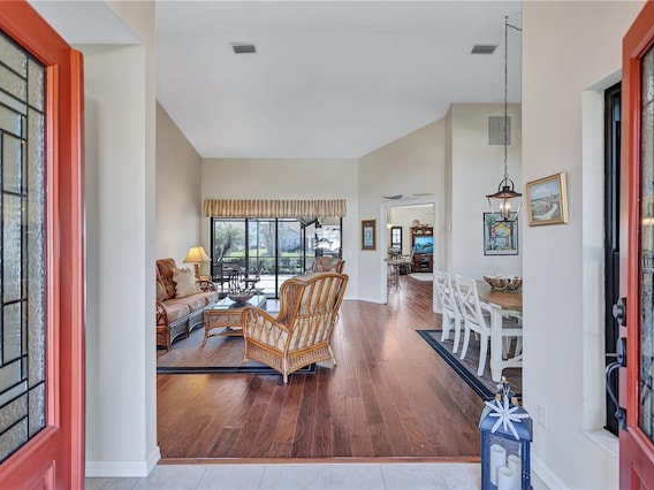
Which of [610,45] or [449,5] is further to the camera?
[449,5]

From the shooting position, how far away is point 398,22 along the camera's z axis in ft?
11.6

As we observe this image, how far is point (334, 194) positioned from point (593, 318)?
695cm

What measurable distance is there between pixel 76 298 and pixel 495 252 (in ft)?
20.3

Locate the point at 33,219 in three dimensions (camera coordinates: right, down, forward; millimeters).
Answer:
(-1009, -90, 1249)

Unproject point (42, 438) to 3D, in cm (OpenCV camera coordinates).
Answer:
(-95, 65, 121)

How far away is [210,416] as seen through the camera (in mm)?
2716

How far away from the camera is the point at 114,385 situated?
201 cm

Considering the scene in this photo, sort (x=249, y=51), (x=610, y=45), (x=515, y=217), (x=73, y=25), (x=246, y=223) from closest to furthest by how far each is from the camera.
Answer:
(x=610, y=45), (x=73, y=25), (x=249, y=51), (x=515, y=217), (x=246, y=223)

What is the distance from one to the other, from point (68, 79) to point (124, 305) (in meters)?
1.17

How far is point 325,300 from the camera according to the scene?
3.47 m

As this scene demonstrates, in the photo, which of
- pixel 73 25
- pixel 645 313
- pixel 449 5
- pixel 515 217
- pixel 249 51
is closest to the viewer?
pixel 645 313

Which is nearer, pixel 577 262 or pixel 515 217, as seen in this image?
pixel 577 262

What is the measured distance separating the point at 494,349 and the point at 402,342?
1.51m

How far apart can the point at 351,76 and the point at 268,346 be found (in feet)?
12.0

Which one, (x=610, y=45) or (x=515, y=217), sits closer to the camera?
(x=610, y=45)

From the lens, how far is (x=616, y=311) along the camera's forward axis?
1374mm

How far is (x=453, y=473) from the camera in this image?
6.54 ft

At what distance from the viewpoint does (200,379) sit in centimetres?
349

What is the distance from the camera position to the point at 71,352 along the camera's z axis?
53.0 inches

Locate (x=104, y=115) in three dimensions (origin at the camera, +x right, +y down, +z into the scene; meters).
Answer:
(-1.24, -0.72, 2.00)

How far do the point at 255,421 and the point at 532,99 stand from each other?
111 inches

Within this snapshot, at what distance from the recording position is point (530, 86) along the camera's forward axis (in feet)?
6.75
